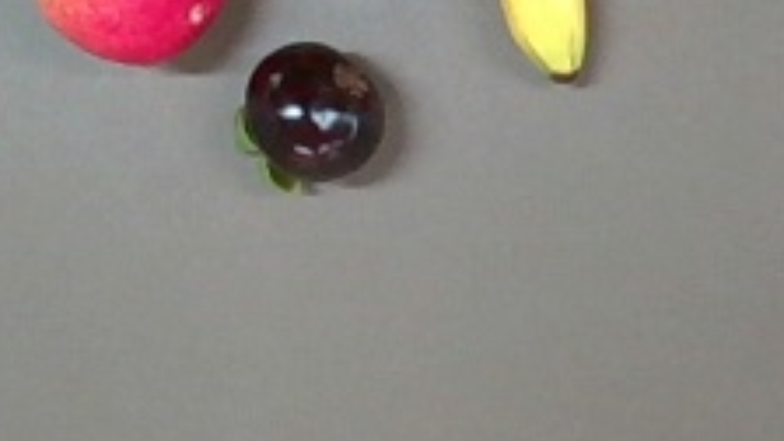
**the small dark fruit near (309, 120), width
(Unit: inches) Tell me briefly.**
The span of the small dark fruit near (309, 120) from edge to edge is 2.4 inches.

